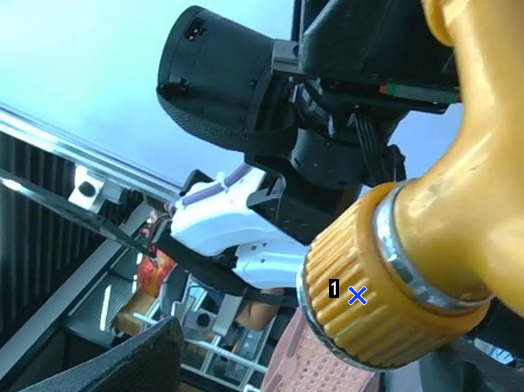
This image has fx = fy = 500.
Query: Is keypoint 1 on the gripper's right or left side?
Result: Right
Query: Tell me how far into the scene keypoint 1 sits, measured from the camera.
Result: 10.4 centimeters
